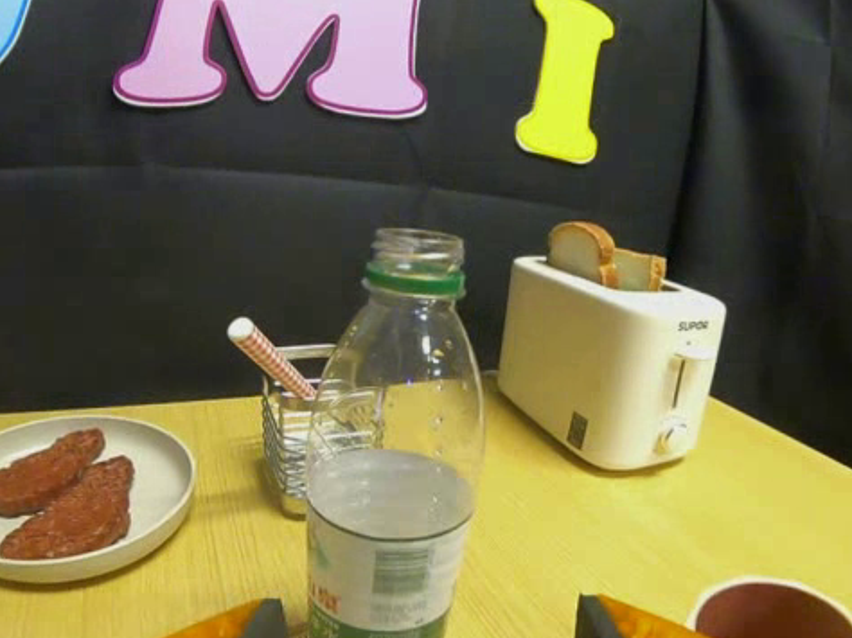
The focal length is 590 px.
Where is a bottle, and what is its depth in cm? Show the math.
Location: (399, 396)
Edge pixels: (305, 457), (477, 477)
Size in the image = √((477 - 305)² + (477 - 457)²) = 173 px
True size ≈ 5.4 cm
Depth = focal length × true size / size in the image = 590 × 5.4 / 173 = 18.4 cm
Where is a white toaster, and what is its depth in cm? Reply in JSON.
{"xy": [608, 351], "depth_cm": 45.4}
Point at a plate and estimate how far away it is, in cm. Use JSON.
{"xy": [135, 441], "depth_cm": 41.4}
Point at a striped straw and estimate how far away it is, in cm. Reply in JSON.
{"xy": [248, 336], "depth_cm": 29.5}
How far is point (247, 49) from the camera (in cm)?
49.0
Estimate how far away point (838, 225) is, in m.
0.806
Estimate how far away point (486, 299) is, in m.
0.784
